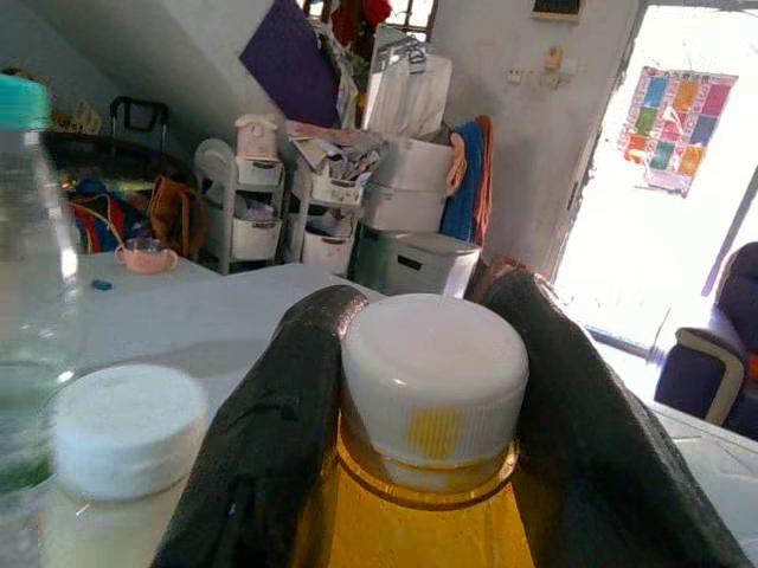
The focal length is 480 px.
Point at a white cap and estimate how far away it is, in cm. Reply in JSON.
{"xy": [435, 363], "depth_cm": 6.7}
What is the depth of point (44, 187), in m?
0.17
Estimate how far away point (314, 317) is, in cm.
7.8
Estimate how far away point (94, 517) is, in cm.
11.2
